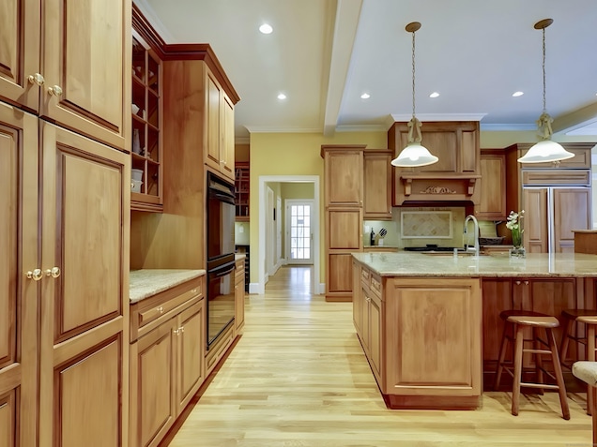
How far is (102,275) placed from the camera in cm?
118

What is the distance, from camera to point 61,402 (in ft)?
3.25

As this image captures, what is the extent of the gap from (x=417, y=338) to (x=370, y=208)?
134 inches

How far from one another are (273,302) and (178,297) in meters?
3.32

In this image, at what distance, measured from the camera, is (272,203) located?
7.63 m

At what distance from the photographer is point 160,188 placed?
2215 millimetres

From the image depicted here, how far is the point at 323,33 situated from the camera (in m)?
2.88

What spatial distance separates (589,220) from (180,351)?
5989 millimetres

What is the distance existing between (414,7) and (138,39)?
7.03ft

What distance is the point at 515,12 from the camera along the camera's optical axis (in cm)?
267

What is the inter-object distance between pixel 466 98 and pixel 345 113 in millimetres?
1733

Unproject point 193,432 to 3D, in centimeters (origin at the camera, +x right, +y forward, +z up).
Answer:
(-61, 184, -123)

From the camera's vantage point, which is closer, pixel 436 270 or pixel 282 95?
pixel 436 270

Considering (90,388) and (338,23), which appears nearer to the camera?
(90,388)

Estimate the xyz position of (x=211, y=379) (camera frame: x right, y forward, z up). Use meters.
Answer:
(-0.68, 2.47, -1.23)

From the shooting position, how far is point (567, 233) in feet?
16.0

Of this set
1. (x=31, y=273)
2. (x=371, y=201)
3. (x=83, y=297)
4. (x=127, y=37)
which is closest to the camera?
(x=31, y=273)

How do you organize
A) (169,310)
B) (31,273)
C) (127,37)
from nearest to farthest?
(31,273)
(127,37)
(169,310)

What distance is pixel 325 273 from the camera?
17.8 feet

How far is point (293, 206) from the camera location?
379 inches

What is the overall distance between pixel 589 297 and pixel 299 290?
426 cm

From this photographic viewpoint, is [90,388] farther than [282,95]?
No

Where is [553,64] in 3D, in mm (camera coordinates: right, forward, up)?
(2866, 3530, 1794)
